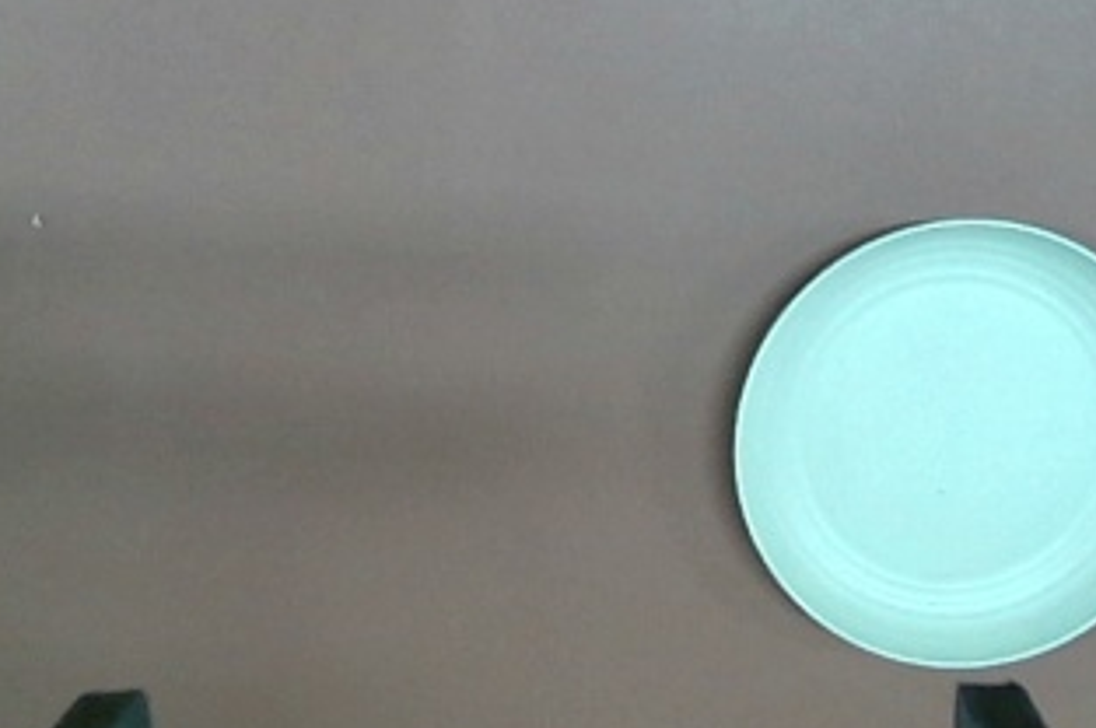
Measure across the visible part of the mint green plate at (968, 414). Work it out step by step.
Physical span ≈ 22.2 cm
Opposite edges: (966, 222), (966, 666)
Span in the image = 666 - 222 = 444 px
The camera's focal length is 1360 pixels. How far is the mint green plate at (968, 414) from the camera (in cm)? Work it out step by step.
Distance from the camera = focal length * physical span / span in the image = 1360 * 22.2 / 444 = 68.0 cm
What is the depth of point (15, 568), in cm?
69.2
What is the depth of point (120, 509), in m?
0.69
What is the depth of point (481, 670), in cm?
69.5
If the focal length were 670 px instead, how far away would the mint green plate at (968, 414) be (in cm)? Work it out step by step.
Distance from the camera = focal length * physical span / span in the image = 670 * 22.2 / 444 = 33.5 cm
